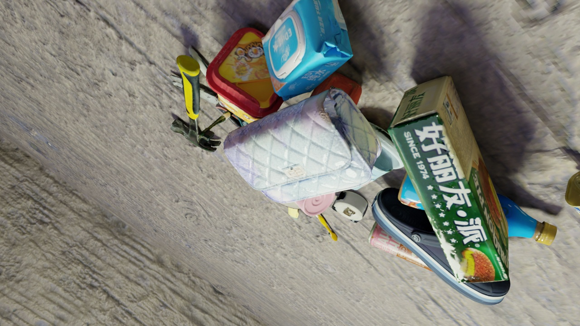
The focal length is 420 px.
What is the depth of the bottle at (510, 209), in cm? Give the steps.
Opposite edges: (401, 185), (556, 231)
True size parallel to the image plane ≈ 24.4 cm
Size in the image = √((556 − 401)² + (231 − 185)²) = 162 px
Distance = focal length × true size ÷ size in the image = 420 × 24.4 ÷ 162 = 63.3 cm
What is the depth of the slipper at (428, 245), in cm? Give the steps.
Opposite edges: (375, 197), (501, 301)
True size parallel to the image plane ≈ 27.1 cm
Size in the image = √((501 − 375)² + (301 − 197)²) = 163 px
Distance = focal length × true size ÷ size in the image = 420 × 27.1 ÷ 163 = 69.8 cm
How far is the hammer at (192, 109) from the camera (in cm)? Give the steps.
Opposite edges: (180, 55), (208, 151)
True size parallel to the image plane ≈ 20.2 cm
Size in the image = √((208 − 180)² + (151 − 55)²) = 100 px
Distance = focal length × true size ÷ size in the image = 420 × 20.2 ÷ 100 = 84.8 cm
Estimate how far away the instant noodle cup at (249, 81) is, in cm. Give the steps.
Opposite edges: (235, 31), (261, 118)
True size parallel to the image plane ≈ 13.9 cm
Size in the image = √((261 − 235)² + (118 − 31)²) = 91 px
Distance = focal length × true size ÷ size in the image = 420 × 13.9 ÷ 91 = 64.2 cm
